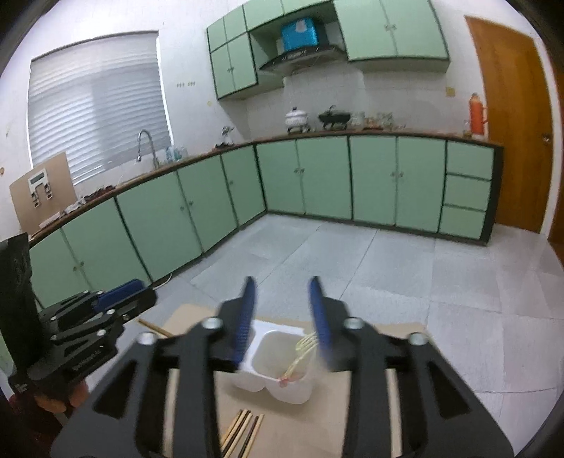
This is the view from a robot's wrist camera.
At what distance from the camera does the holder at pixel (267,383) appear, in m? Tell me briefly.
Along the camera's viewing axis, the holder at pixel (267,383) is 0.23 m out.
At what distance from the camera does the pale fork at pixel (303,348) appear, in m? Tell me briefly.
Along the camera's viewing axis, the pale fork at pixel (303,348) is 0.24 m out.
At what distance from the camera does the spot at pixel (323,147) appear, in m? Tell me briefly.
Along the camera's viewing axis, the spot at pixel (323,147) is 1.61 m out.
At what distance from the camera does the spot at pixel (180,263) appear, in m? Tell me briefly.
Along the camera's viewing axis, the spot at pixel (180,263) is 1.52 m out.
